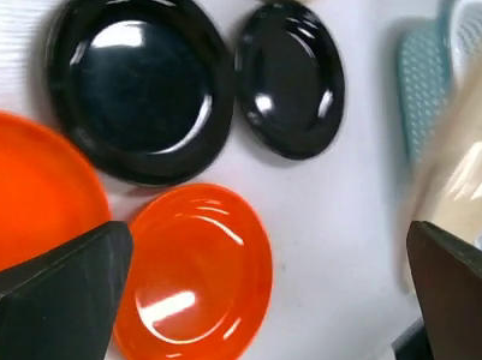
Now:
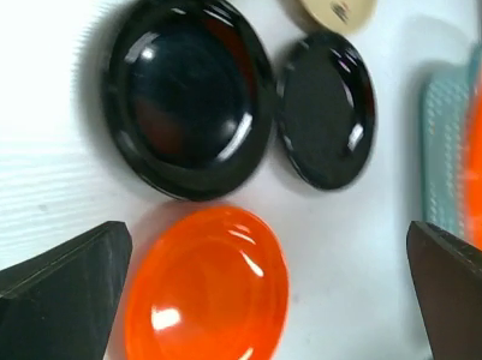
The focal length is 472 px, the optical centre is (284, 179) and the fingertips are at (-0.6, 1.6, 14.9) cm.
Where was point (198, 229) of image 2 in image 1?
[171, 208]
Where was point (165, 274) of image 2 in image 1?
[141, 253]
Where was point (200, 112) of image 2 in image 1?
[156, 99]
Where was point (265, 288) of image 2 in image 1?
[246, 258]
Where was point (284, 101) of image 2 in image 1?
[244, 75]
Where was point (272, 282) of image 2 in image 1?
[253, 251]
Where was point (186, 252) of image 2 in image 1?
[161, 230]
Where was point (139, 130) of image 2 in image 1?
[94, 124]
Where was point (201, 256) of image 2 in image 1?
[176, 232]
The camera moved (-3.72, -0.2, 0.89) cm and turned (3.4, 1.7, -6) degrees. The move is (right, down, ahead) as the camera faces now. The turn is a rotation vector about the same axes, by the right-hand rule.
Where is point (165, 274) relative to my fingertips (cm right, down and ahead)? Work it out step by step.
Same point in image 1: (141, 253)
Lens distortion: small
Corrected for the turn = (141, 253) rotated by (-3.4, -1.7, 6) degrees = (115, 266)
Disparity in x = 115 - 165 = -50 px
Pixels from centre = 115 - 284 = -169 px
Depth = (focal length * move right - pixels from centre * move ahead) / disparity = (472 * (-3.72) - (-169) * 0.89) / (-50) = (-1755.84 - (-150.41)) / (-50) = -1605.43 / (-50) = 32.1 cm
Right of the camera = (x - centre x) * depth / focal length = (165 - 284) * 32.1 / 472 = -8.1 cm
Down from the camera = (y - centre y) * depth / focal length = (274 - 179) * 32.1 / 472 = 6.5 cm
Offset = (right, down, depth) - fingertips = (-8.1, 6.5, 32.1) - (-0.6, 1.6, 14.9) = (-7.5, 4.9, 17.2) cm
Between the fingers? no
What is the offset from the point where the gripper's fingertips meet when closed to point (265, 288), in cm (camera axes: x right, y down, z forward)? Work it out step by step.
Same point in image 1: (246, 258)
Lens distortion: small
Corrected for the turn = (246, 258) rotated by (-3.4, -1.7, 6) degrees = (222, 282)
Disparity in x = 222 - 265 = -43 px
Pixels from centre = 222 - 284 = -62 px
Depth = (focal length * move right - pixels from centre * move ahead) / disparity = (472 * (-3.72) - (-62) * 0.89) / (-43) = (-1755.84 - (-55.18)) / (-43) = -1700.66 / (-43) = 39.6 cm
Right of the camera = (x - centre x) * depth / focal length = (265 - 284) * 39.6 / 472 = -1.6 cm
Down from the camera = (y - centre y) * depth / focal length = (288 - 179) * 39.6 / 472 = 9.1 cm
Offset = (right, down, depth) - fingertips = (-1.6, 9.1, 39.6) - (-0.6, 1.6, 14.9) = (-1.0, 7.5, 24.7) cm
Between the fingers? no
